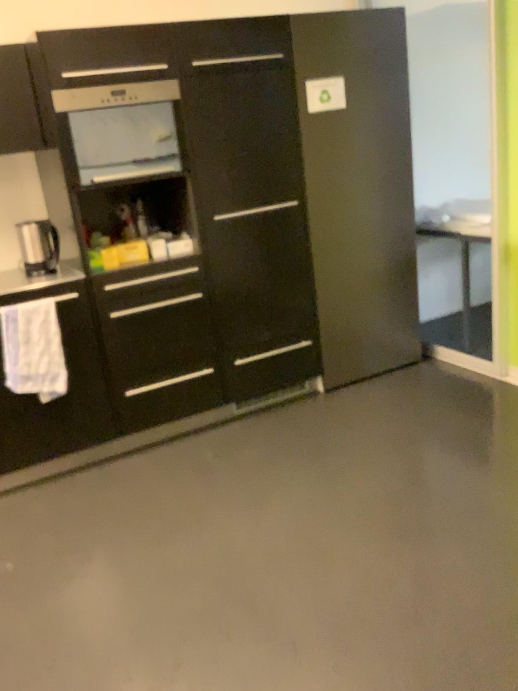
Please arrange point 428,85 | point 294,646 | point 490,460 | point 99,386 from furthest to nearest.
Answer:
point 428,85, point 99,386, point 490,460, point 294,646

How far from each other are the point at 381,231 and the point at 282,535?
1817mm

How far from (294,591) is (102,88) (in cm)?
209

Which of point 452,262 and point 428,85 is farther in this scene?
point 452,262

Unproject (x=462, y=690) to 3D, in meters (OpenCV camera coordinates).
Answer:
(0.52, 0.88, 1.71)

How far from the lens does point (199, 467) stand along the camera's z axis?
3053mm

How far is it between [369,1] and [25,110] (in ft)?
7.35

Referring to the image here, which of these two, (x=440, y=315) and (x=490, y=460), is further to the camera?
(x=440, y=315)

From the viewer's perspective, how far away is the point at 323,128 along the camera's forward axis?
3275mm

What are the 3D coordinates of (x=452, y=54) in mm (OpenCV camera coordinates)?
(1218, -1825, 4218)

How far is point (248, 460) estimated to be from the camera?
3.06 m

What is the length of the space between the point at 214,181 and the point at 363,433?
137cm

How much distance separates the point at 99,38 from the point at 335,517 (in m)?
2.13

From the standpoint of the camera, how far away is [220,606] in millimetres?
2119

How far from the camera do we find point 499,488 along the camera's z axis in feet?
8.46

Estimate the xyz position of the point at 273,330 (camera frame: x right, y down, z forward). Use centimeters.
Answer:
(7, -8, 341)

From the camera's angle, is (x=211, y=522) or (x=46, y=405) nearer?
(x=211, y=522)

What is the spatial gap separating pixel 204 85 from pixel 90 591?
7.00ft

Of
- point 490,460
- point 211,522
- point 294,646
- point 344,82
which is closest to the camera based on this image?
point 294,646

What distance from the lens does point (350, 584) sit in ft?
7.06

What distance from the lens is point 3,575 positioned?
241 centimetres

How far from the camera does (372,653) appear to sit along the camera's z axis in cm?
187

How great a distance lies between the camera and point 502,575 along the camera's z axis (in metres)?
2.12
